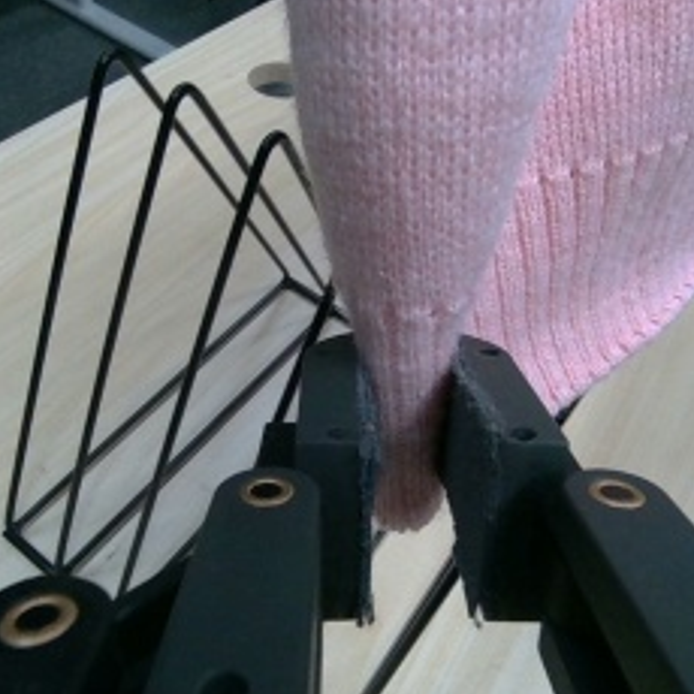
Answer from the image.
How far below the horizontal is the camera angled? 53 degrees.
